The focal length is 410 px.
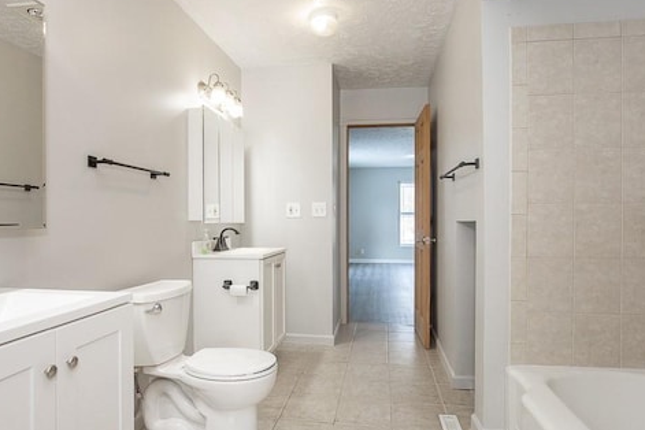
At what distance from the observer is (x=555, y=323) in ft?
6.22

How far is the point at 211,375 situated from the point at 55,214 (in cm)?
90

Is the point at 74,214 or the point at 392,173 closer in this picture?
the point at 74,214

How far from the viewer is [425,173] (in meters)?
3.49

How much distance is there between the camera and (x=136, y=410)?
2039 mm

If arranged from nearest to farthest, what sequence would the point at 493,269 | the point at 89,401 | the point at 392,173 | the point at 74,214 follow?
the point at 89,401 < the point at 74,214 < the point at 493,269 < the point at 392,173

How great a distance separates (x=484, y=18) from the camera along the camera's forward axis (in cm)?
191

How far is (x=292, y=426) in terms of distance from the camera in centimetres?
215

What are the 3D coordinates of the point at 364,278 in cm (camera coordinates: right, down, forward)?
(75, 112, 737)

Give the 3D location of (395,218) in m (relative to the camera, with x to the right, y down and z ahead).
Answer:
(1.69, 0.07, 9.70)

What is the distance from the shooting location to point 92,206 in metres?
1.72

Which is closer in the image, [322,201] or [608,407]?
[608,407]

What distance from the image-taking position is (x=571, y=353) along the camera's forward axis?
1890mm

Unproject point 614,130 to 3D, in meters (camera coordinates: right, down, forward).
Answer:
(1.29, -0.38, 1.85)

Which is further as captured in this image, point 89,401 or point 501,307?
point 501,307

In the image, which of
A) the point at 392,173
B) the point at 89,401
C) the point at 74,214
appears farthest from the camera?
the point at 392,173

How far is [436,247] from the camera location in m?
3.54

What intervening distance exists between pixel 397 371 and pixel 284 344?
1.02 meters

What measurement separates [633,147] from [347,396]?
1969 millimetres

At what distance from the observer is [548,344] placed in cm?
189

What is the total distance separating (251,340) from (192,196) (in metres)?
0.96

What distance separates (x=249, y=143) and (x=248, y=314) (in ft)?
5.41

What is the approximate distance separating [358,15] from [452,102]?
2.72ft
